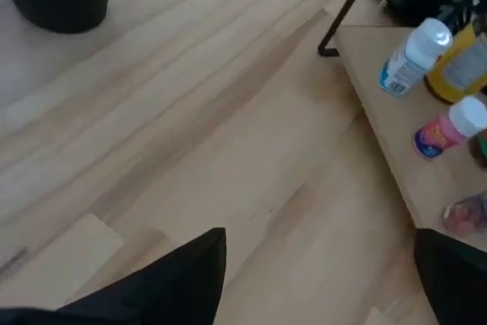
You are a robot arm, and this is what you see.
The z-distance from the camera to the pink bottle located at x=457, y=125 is 34.8 cm.
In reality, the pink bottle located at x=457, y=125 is 3.6 cm wide.
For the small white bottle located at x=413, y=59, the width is 4.1 cm.
